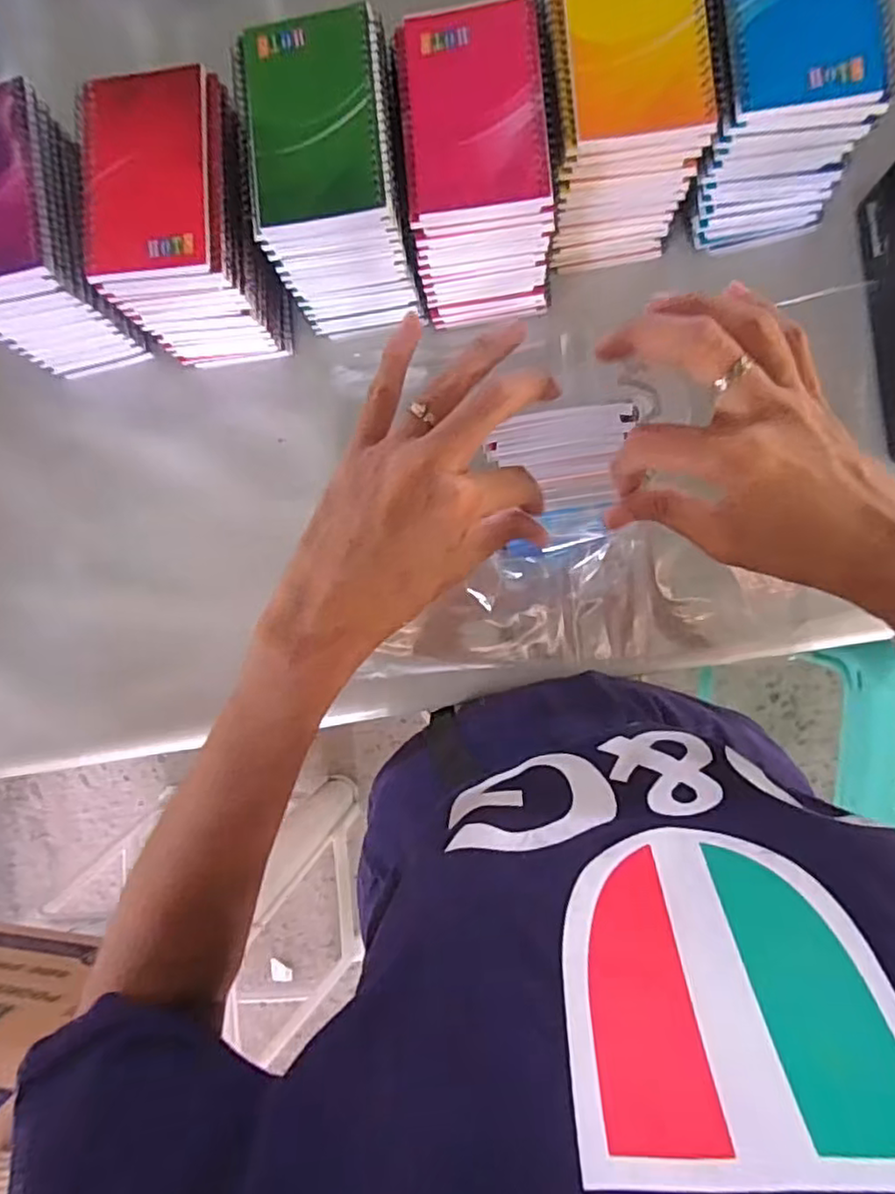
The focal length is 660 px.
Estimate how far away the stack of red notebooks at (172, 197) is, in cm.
47.1
